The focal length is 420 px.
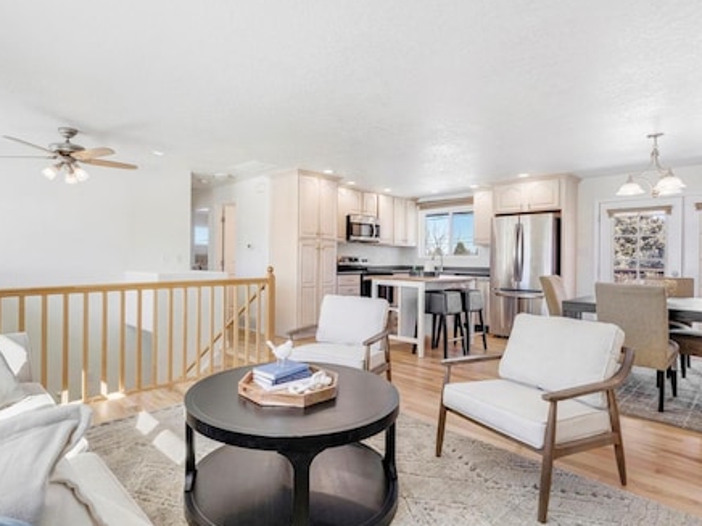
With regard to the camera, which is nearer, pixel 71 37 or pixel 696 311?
pixel 71 37

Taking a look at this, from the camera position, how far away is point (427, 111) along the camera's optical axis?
336 cm

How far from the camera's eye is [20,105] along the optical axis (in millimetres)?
3072

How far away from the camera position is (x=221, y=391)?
6.32 feet

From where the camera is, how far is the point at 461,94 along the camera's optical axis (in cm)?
301

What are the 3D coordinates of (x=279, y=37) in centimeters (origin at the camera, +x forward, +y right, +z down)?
(220, -39, -121)

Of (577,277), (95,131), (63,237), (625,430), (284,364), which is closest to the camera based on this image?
(284,364)

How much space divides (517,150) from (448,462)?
3.37 m

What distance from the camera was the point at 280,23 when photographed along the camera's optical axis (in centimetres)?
207

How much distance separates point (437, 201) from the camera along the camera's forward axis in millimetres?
7852

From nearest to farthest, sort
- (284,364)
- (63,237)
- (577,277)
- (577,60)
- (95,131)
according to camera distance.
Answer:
(284,364) → (577,60) → (95,131) → (63,237) → (577,277)

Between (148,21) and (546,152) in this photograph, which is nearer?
(148,21)

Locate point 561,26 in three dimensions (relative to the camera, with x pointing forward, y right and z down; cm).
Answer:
(217, 103, -118)

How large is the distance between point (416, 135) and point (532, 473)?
2.88m

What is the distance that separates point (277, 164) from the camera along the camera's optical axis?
5303 mm

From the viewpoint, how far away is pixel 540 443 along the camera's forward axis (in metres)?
1.95

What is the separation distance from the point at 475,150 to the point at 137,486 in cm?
415

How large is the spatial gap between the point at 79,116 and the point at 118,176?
1.86m

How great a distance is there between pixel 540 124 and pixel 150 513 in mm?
3882

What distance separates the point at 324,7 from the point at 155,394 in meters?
3.02

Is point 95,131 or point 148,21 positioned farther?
point 95,131

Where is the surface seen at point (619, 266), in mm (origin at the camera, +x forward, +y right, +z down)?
(5943, 3538, 32)

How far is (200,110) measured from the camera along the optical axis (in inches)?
128
